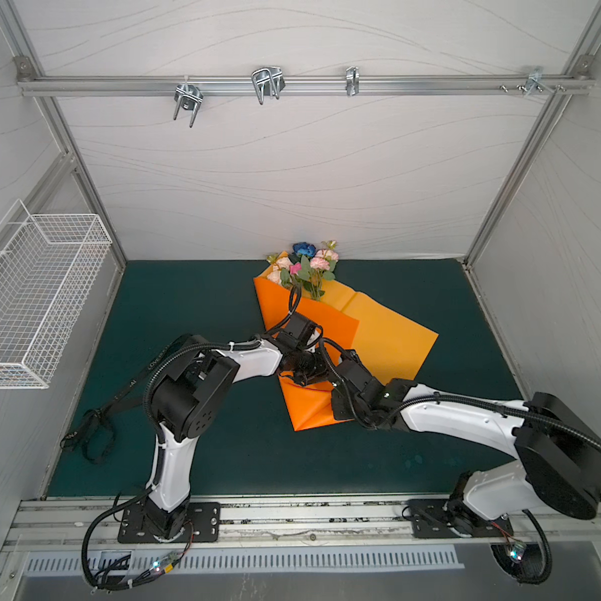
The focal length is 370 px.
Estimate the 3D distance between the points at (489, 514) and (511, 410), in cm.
25.4
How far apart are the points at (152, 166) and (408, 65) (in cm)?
67.9
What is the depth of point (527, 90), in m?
0.798
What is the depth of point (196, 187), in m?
1.047
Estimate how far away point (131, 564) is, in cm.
71.0
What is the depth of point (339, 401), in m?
0.786
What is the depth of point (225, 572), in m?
0.705
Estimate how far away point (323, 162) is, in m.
0.990
